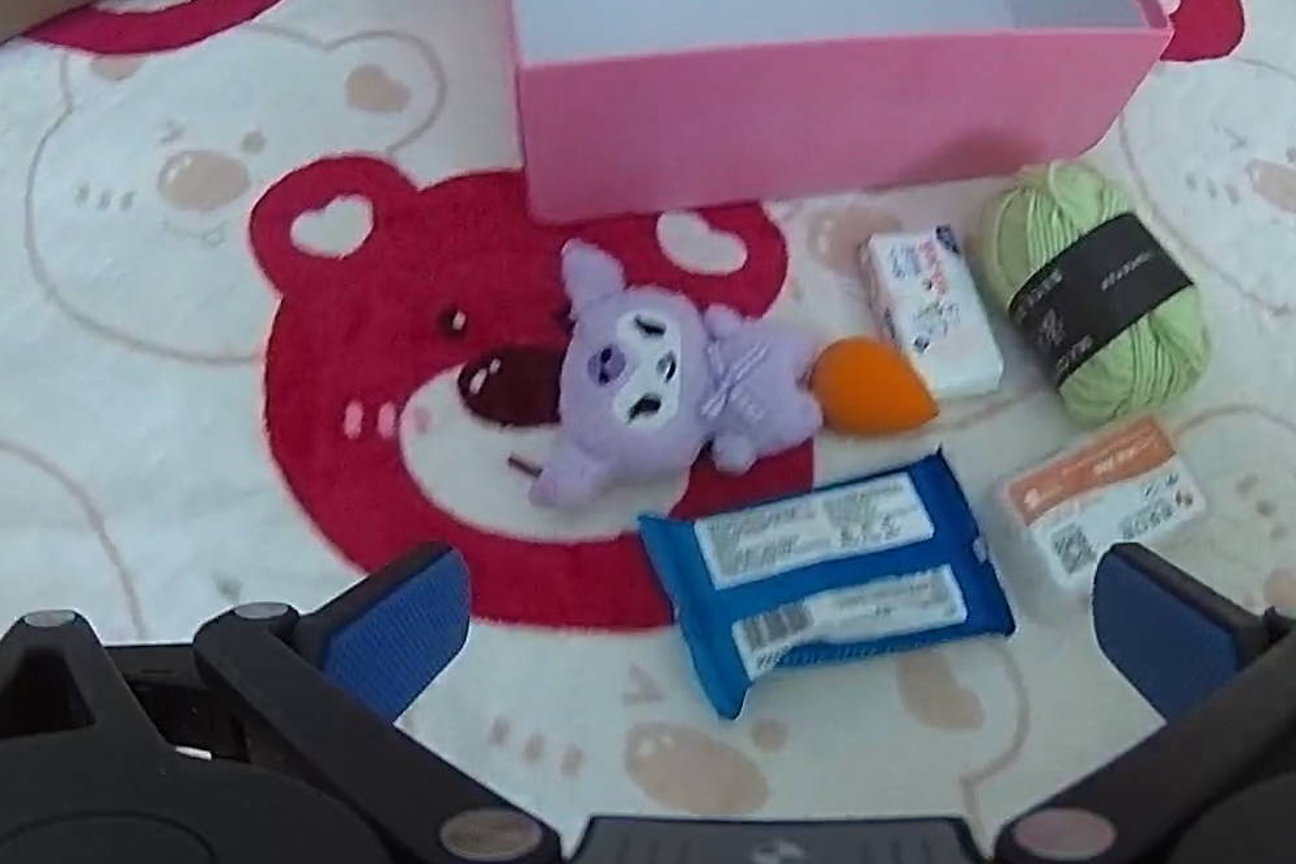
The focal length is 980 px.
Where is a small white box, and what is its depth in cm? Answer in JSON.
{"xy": [918, 281], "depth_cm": 43.1}
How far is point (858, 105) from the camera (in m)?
0.400
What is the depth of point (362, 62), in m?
0.456
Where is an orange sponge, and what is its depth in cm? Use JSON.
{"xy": [867, 387], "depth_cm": 39.3}
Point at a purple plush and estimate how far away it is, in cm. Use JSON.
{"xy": [657, 382], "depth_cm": 37.0}
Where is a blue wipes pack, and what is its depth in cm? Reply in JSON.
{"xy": [875, 565], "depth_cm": 36.2}
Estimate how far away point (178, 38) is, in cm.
44.4
